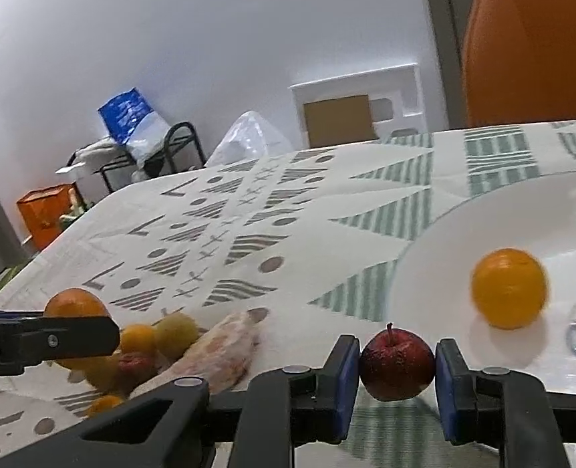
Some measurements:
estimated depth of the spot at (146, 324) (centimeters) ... 30.8
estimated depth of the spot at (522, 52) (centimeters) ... 57.8
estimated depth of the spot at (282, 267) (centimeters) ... 33.4
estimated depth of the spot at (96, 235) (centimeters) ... 52.1
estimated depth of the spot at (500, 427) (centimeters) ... 8.4
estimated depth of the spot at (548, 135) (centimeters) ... 39.4
